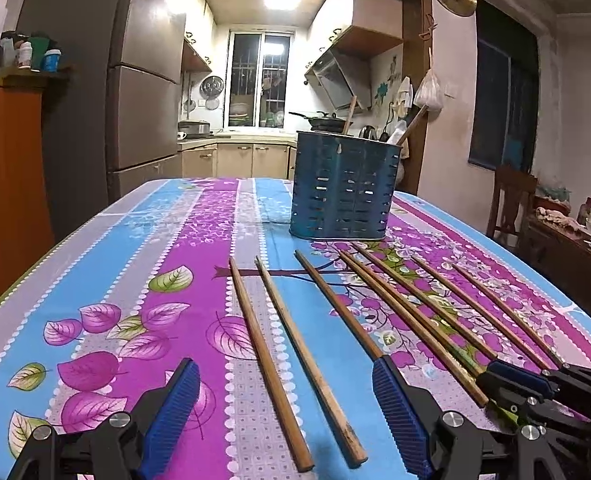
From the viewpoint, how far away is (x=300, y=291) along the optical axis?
0.27m

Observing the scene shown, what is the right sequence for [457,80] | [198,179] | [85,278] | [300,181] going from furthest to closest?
[457,80]
[198,179]
[300,181]
[85,278]

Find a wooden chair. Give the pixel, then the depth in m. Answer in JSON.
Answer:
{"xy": [511, 204], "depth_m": 1.678}

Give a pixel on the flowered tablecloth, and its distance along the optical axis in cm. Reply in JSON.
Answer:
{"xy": [105, 290], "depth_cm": 23.4}

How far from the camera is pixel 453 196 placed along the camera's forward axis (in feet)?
5.47

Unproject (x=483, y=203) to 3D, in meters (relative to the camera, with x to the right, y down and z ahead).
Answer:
(1.293, -0.296, 1.728)

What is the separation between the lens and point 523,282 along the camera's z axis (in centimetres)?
34.7

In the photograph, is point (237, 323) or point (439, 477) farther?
point (237, 323)

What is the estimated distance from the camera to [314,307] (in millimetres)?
246

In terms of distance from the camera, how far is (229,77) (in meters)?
3.25

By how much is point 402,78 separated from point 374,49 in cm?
53.2

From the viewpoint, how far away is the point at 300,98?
3.37 m

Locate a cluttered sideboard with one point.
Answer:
[587,247]

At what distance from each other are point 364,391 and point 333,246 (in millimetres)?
235

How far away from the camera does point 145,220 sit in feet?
1.38

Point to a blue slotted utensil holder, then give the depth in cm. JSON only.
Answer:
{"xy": [343, 185], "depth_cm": 37.0}

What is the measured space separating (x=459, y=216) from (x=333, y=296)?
1.82 metres

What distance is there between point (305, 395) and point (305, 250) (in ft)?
0.71

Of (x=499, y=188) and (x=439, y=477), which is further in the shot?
(x=499, y=188)

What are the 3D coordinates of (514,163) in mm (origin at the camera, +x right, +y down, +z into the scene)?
(1689, -662, 1760)

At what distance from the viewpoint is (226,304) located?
237mm
